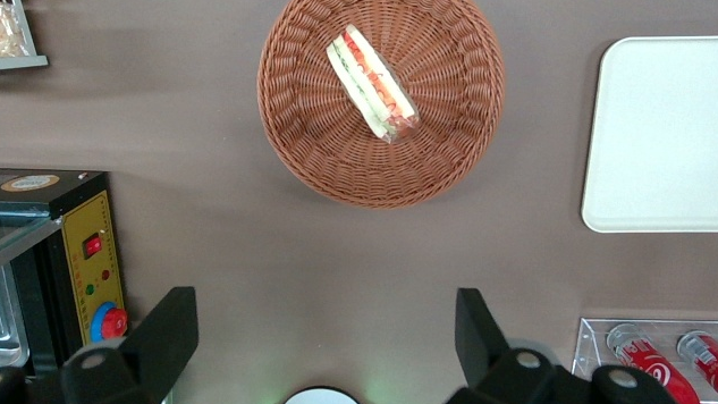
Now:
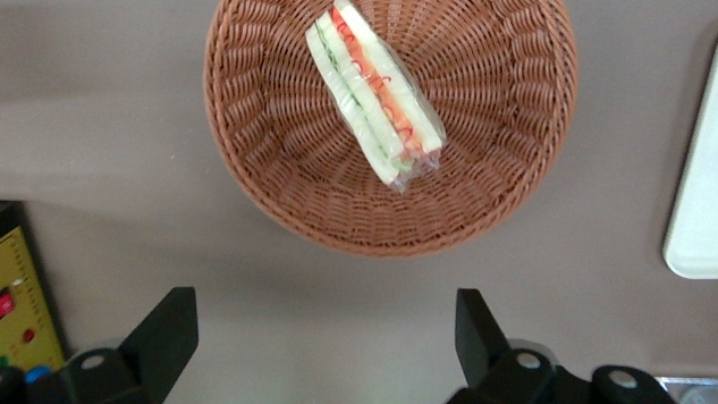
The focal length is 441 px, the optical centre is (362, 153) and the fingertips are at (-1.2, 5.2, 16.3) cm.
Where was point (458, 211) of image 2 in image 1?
[430, 175]
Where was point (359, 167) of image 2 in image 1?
[360, 144]
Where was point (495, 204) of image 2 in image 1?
[454, 168]
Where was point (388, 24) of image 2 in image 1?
[381, 44]
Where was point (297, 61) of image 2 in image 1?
[319, 68]
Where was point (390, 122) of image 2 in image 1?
[382, 100]
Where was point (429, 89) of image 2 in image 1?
[409, 88]
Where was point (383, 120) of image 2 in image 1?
[377, 99]
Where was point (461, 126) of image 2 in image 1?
[431, 115]
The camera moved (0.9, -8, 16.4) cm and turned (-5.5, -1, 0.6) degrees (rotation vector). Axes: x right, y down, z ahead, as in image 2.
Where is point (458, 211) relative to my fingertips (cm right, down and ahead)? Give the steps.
In image 1: (430, 175)
Lens distortion: small
With the camera's turn undone = (430, 175) rotated by (5.5, 1, -0.6) degrees = (438, 132)
Disparity in y = 132 - 211 = -79 px
Pixels from centre = 132 - 153 = -21 px
Depth = (focal length · move down - pixels from centre · move ahead) / disparity = (441 · (-8) - (-21) · 16.4) / (-79) = (-3528 - (-344.4)) / (-79) = -3183.6 / (-79) = 40.3 cm
Right of the camera = (x - centre x) · depth / focal length = (458 - 362) · 40.3 / 441 = 8.8 cm
Down from the camera = (y - centre y) · depth / focal length = (211 - 153) · 40.3 / 441 = 5.3 cm
Offset = (right, down, depth) - fingertips = (8.8, 5.3, 40.3) - (-1.2, 5.2, 16.3) = (10.0, 0.1, 24.0) cm
If I closed now, would that point be between the fingertips? no
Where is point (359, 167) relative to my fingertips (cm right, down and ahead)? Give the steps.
In image 1: (360, 144)
Lens distortion: small
With the camera's turn undone = (360, 144) rotated by (5.5, 1, -0.6) degrees = (367, 101)
Disparity in y = 101 - 167 = -66 px
Pixels from centre = 101 - 153 = -52 px
Depth = (focal length · move down - pixels from centre · move ahead) / disparity = (441 · (-8) - (-52) · 16.4) / (-66) = (-3528 - (-852.8)) / (-66) = -2675.2 / (-66) = 40.5 cm
Right of the camera = (x - centre x) · depth / focal length = (359 - 362) · 40.5 / 441 = -0.3 cm
Down from the camera = (y - centre y) · depth / focal length = (167 - 153) · 40.5 / 441 = 1.3 cm
Offset = (right, down, depth) - fingertips = (-0.3, 1.3, 40.5) - (-1.2, 5.2, 16.3) = (0.9, -3.9, 24.2) cm
If I closed now, would that point be between the fingertips? no
